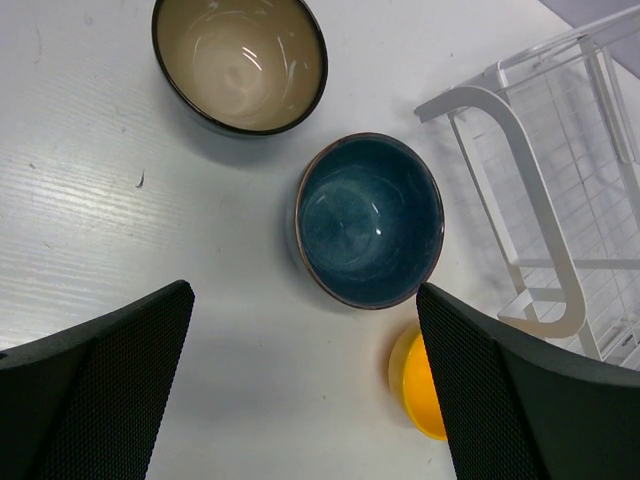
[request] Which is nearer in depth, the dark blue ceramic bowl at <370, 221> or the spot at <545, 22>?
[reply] The dark blue ceramic bowl at <370, 221>
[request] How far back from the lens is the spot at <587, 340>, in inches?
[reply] 14.4 in
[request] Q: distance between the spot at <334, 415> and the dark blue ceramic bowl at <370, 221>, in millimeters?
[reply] 183 mm
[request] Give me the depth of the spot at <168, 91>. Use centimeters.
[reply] 30.7 cm
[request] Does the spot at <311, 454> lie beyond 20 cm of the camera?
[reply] Yes
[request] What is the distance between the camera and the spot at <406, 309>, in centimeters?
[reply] 39.9 cm
